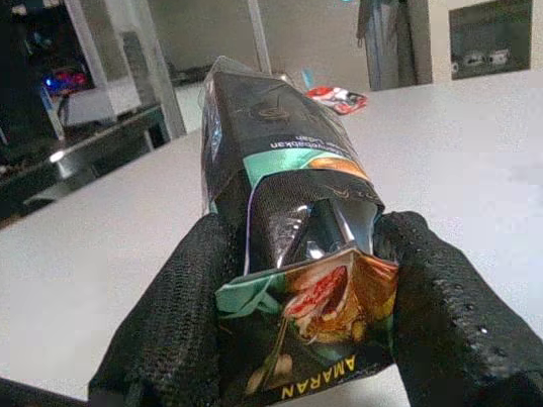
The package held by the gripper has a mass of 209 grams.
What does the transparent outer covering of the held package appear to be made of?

It appears to be made of thin plastic film.

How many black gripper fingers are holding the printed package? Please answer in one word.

Two

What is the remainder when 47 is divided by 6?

The remainder is 5.

What is the direct line distance between the spot at pixel <458, 367> and the packet at <294, 191> (inches)?

1.7 inches

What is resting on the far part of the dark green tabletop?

The tabletop is white rather than dark green, and a small red packet rests on its far part.

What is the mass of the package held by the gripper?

The package has a mass of 209 grams.

